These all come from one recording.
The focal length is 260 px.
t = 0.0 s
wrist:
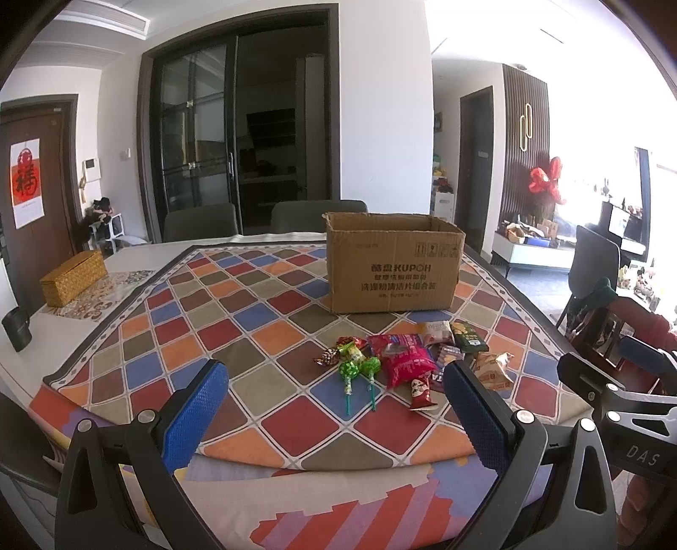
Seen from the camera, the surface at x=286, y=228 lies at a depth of 948 millimeters.
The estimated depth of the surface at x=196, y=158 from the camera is 1571 millimeters.
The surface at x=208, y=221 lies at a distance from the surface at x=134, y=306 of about 633 millimeters.
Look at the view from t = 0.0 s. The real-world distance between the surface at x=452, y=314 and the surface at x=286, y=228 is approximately 694 millimeters.
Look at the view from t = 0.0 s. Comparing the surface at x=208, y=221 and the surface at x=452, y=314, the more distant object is the surface at x=208, y=221.
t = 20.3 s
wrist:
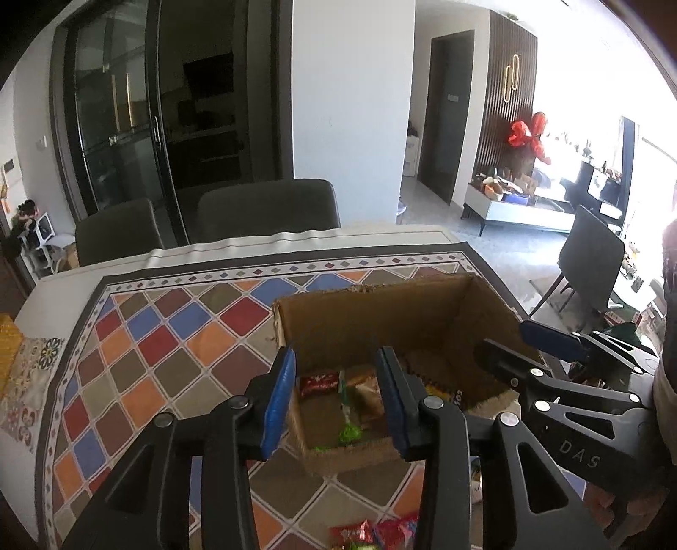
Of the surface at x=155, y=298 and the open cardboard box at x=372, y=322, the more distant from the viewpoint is the surface at x=155, y=298.
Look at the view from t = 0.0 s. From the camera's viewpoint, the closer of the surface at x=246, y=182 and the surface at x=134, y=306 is the surface at x=134, y=306.
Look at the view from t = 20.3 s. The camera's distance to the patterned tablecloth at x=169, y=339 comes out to 375 millimeters.
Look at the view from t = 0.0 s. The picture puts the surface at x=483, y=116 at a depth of 2365 millimeters.
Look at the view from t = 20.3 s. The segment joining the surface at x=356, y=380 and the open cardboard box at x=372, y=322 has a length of 71 millimeters.
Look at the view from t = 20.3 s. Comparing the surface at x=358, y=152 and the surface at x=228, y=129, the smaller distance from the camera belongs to the surface at x=358, y=152.
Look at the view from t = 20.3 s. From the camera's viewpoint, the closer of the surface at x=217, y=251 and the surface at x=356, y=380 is the surface at x=356, y=380.
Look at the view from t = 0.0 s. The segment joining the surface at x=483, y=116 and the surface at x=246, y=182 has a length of 2959 millimeters.
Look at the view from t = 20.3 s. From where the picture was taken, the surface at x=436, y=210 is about 2527 millimeters away.
